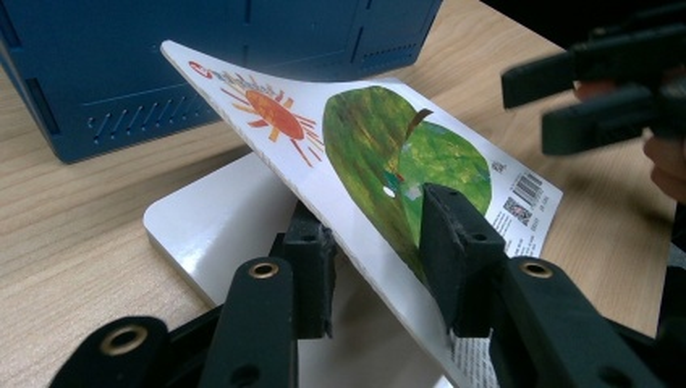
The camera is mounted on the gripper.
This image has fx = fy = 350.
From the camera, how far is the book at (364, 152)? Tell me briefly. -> Somewhere near 14.8 centimetres.
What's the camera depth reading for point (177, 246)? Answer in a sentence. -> The camera is 13.3 centimetres from point (177, 246).
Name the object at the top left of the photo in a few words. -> A blue plastic crate or bin
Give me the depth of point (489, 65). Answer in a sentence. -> It's 34.0 centimetres away.
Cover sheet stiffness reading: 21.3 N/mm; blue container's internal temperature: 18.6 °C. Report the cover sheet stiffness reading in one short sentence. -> The cover sheet stiffness reading is 21.3 N/mm.
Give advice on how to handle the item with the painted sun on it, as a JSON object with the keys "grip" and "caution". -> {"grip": "pinch it lightly by an edge, with one jaw on each side", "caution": "avoid bending or creasing it"}
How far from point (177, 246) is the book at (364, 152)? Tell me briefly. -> Straight line: 8.3 centimetres.
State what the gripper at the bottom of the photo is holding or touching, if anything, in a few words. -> A thin picture book or booklet
